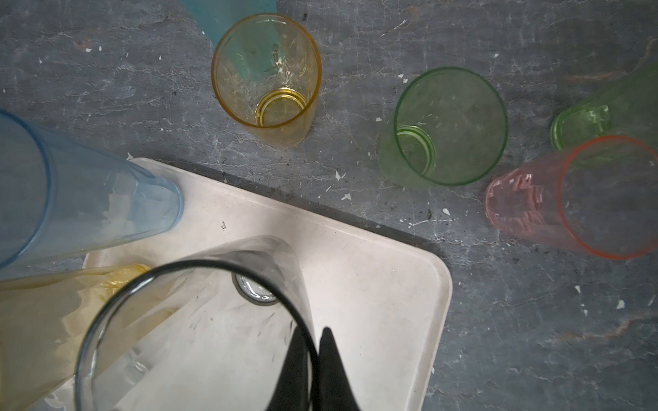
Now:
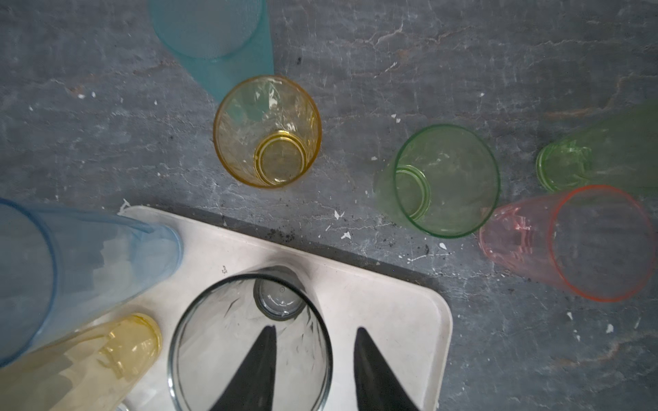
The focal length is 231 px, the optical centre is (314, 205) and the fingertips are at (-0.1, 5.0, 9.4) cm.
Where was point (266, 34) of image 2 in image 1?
out of view
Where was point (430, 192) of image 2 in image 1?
[436, 154]
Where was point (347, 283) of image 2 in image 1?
[346, 244]
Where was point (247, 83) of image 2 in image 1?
[247, 20]
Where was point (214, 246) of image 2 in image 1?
[214, 202]
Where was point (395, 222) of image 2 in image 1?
[398, 183]
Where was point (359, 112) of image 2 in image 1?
[365, 71]
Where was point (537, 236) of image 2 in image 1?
[545, 195]
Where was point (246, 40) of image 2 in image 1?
out of view
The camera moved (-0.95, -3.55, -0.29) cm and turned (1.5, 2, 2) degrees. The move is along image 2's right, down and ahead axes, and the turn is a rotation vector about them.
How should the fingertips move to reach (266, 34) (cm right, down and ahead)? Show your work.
Match in image 1: out of view, so can't triangulate
Depth ~ 17.6 cm
Right of the camera ~ -3.7 cm
Down from the camera ~ -12.3 cm
Offset = (right, down, depth) - fingertips = (-3.7, -12.3, 17.6) - (-0.1, 5.0, 9.4) = (-3.6, -17.3, 8.2) cm
If I closed now, would that point be between the fingertips? no
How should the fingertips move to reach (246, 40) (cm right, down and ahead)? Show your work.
Match in image 1: out of view, so can't triangulate
Depth ~ 15.8 cm
Right of the camera ~ -4.6 cm
Down from the camera ~ -10.6 cm
Offset = (right, down, depth) - fingertips = (-4.6, -10.6, 15.8) - (-0.1, 5.0, 9.4) = (-4.5, -15.6, 6.4) cm
If I closed now, would that point be between the fingertips? no
